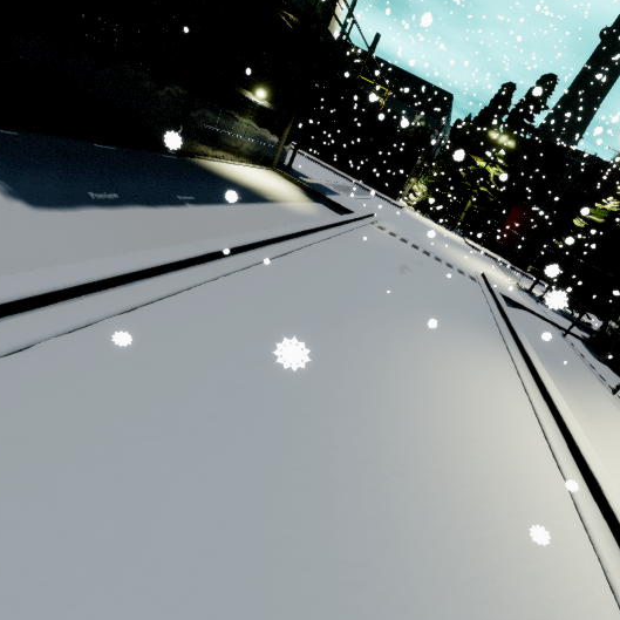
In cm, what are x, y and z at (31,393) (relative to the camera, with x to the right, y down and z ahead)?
(-232, 70, 315)

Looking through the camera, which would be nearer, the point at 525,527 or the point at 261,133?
the point at 525,527

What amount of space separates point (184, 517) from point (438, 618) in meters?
2.22

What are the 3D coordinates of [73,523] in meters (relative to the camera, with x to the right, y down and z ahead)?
(-1.56, 1.41, 2.44)

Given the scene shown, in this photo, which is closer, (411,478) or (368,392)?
(411,478)

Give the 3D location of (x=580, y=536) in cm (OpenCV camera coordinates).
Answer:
(354, 295, 462)

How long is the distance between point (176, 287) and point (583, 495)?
680cm

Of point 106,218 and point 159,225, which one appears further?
point 159,225

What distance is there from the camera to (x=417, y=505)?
153 inches

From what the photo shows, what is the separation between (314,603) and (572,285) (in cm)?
2442

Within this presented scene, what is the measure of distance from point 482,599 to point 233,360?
11.6ft

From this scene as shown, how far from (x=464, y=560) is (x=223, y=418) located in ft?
9.08

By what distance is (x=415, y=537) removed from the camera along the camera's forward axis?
3.49 metres

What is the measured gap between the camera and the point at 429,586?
10.1 ft

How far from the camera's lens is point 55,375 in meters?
3.40

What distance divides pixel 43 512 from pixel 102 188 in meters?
6.69

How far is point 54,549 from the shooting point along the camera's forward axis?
2.28 m

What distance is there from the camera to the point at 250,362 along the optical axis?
15.8 feet

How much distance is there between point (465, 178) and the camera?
41.1 m

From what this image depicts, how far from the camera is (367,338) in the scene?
23.5 feet

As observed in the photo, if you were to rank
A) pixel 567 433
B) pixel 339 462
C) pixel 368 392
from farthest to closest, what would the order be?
1. pixel 567 433
2. pixel 368 392
3. pixel 339 462

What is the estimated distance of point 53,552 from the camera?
226cm

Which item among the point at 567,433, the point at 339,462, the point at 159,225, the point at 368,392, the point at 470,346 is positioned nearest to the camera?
the point at 339,462
